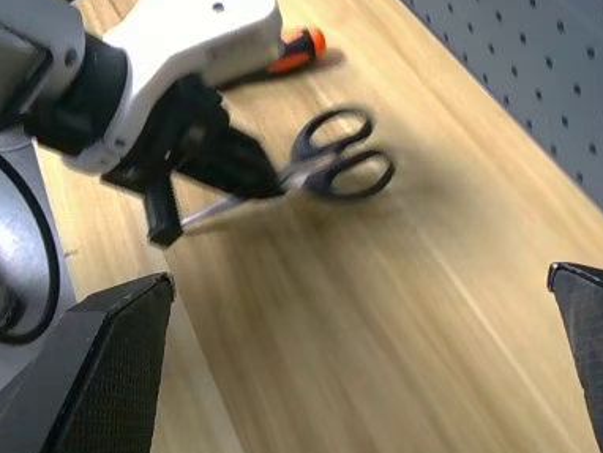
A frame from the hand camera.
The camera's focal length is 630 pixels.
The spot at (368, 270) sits 358 millimeters from the camera.
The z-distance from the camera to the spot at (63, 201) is 411 millimeters.
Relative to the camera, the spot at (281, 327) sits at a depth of 344 millimeters.
